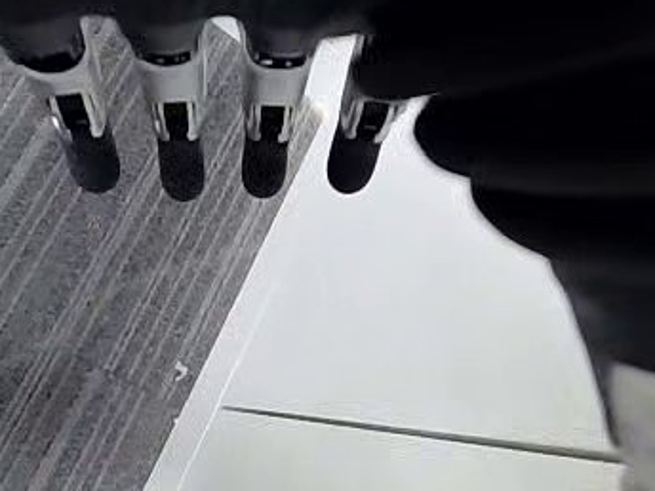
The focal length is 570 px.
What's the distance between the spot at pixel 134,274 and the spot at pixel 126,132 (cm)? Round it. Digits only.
16

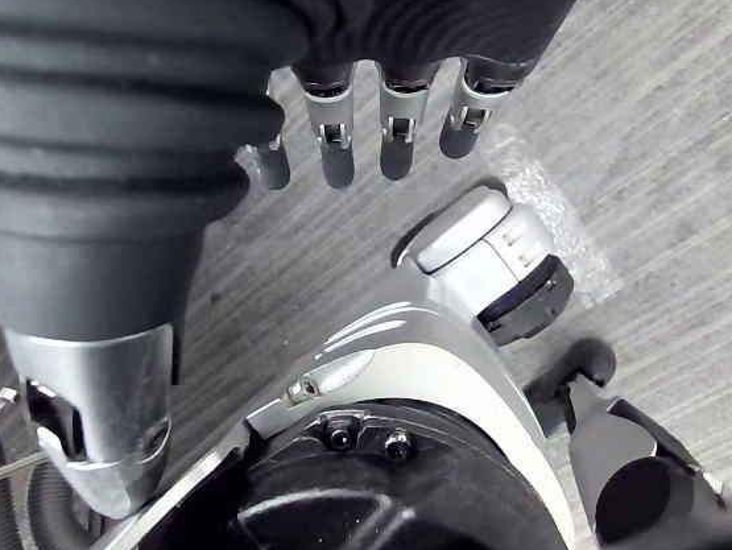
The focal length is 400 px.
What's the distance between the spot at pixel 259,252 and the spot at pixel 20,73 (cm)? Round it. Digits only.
66

